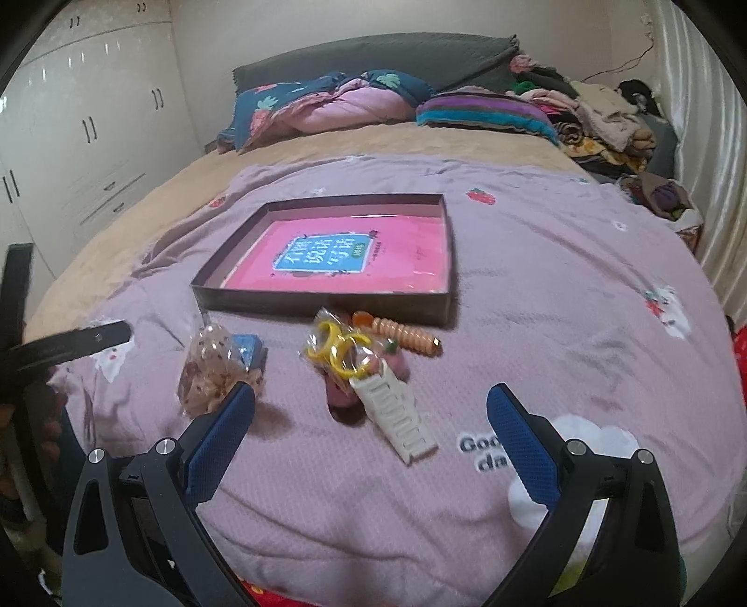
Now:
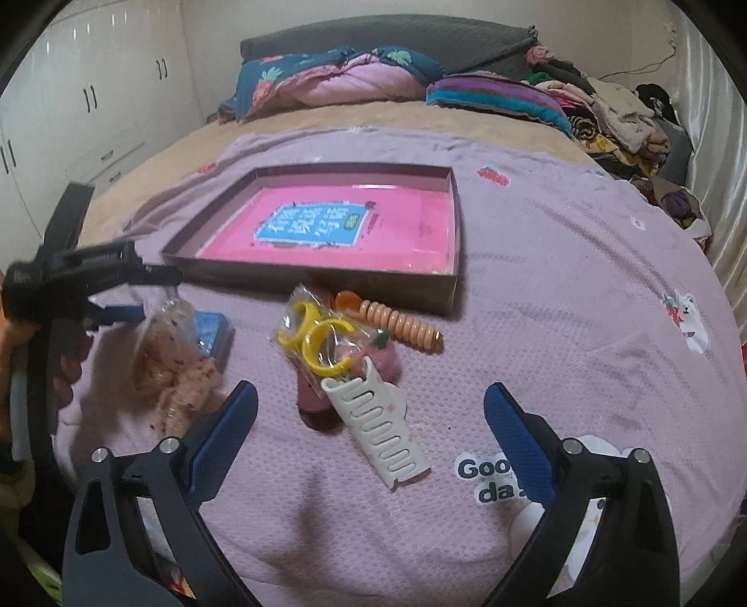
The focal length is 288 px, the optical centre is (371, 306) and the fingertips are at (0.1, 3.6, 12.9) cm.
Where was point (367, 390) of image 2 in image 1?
[384, 383]
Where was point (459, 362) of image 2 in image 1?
[455, 361]
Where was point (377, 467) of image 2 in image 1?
[395, 446]
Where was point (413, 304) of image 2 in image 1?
[415, 318]
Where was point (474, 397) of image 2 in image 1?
[468, 388]
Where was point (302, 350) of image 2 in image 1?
[330, 359]
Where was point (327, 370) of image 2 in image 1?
[351, 374]
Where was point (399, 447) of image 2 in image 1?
[411, 427]
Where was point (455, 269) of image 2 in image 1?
[449, 287]
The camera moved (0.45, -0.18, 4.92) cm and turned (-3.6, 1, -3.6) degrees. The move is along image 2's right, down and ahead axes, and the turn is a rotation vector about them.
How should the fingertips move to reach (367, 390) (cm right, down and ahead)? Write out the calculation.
Match in image 1: (384, 383)
Lens distortion: small
Corrected for the turn = (384, 383) rotated by (3.6, -1, 3.6) degrees = (375, 364)
Shift in y = 364 - 390 = -26 px
Pixels from centre = 364 - 306 = 58 px
Depth = (focal length × move down - pixels from centre × move ahead) / shift = (288 × (-0.18) - 58 × 4.92) / (-26) = (-51.84 - 285.36) / (-26) = -337.2 / (-26) = 13.0 cm
Right of the camera = (x - centre x) × depth / focal length = (367 - 371) × 13.0 / 288 = -0.2 cm
Down from the camera = (y - centre y) × depth / focal length = (390 - 306) × 13.0 / 288 = 3.8 cm
From the fingertips = (right, down, depth) - fingertips = (-0.2, 3.8, 13.0) - (0.1, 3.6, 12.9) = (-0.3, 0.2, 0.1) cm
Is that point where the fingertips would close? yes
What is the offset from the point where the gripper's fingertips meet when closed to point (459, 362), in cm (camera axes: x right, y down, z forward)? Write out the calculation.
Match in image 1: (455, 361)
Lens distortion: too large to triangulate
Depth ≈ 18.9 cm
Right of the camera ≈ 6.1 cm
Down from the camera ≈ 3.8 cm
From the fingertips = (right, down, depth) - fingertips = (6.1, 3.8, 18.9) - (0.1, 3.6, 12.9) = (6.0, 0.2, 6.0) cm
Is that point where the fingertips would close? no
